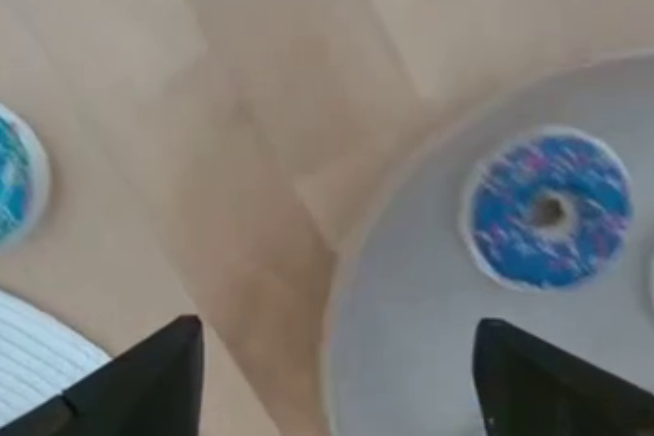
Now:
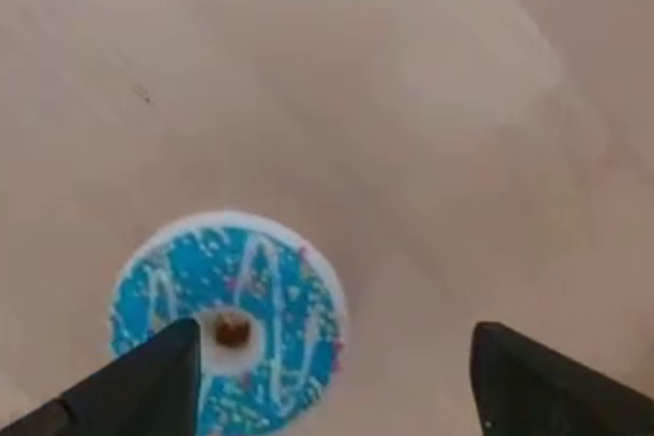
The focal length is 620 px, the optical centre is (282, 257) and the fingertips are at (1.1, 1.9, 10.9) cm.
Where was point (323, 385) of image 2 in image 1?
[15, 214]
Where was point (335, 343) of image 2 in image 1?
[27, 187]
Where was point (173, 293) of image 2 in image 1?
out of view
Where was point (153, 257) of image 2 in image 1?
out of view
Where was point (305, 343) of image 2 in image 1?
[3, 183]
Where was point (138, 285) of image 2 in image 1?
out of view
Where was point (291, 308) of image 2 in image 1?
out of view
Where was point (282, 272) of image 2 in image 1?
out of view
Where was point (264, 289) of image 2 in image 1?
out of view
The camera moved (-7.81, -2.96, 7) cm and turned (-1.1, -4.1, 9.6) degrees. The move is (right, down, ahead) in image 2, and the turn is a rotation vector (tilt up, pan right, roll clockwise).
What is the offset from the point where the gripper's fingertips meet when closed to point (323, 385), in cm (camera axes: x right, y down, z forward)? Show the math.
Match in image 1: (15, 214)
Lens distortion: small
With the camera's turn undone = (15, 214) rotated by (1.1, 4.1, -9.6) degrees = (61, 244)
Disparity in x = 61 - 323 = -262 px
Pixels from centre = 61 - 282 = -221 px
Depth = (focal length × move right - pixels from centre × move ahead) / disparity = (620 × (-7.81) - (-221) × 7) / (-262) = (-4842.2 - (-1547)) / (-262) = -3295.2 / (-262) = 12.6 cm
Right of the camera = (x - centre x) × depth / focal length = (323 - 282) × 12.6 / 620 = 0.8 cm
Down from the camera = (y - centre y) × depth / focal length = (385 - 257) × 12.6 / 620 = 2.6 cm
From the fingertips = (right, down, depth) - fingertips = (0.8, 2.6, 12.6) - (1.1, 1.9, 10.9) = (-0.3, 0.7, 1.7) cm
If I closed now, would that point be between the fingertips? maybe
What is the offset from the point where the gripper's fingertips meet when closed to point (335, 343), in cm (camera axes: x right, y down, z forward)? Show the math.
Match in image 1: (27, 187)
Lens distortion: small
With the camera's turn undone = (27, 187) rotated by (1.1, 4.1, -9.6) degrees = (68, 216)
Disparity in x = 68 - 335 = -267 px
Pixels from centre = 68 - 282 = -214 px
Depth = (focal length × move right - pixels from centre × move ahead) / disparity = (620 × (-7.81) - (-214) × 7) / (-267) = (-4842.2 - (-1498)) / (-267) = -3344.2 / (-267) = 12.5 cm
Right of the camera = (x - centre x) × depth / focal length = (335 - 282) × 12.5 / 620 = 1.1 cm
Down from the camera = (y - centre y) × depth / focal length = (343 - 257) × 12.5 / 620 = 1.7 cm
From the fingertips = (right, down, depth) - fingertips = (1.1, 1.7, 12.5) - (1.1, 1.9, 10.9) = (0.0, -0.2, 1.6) cm
If I closed now, would that point be between the fingertips? no
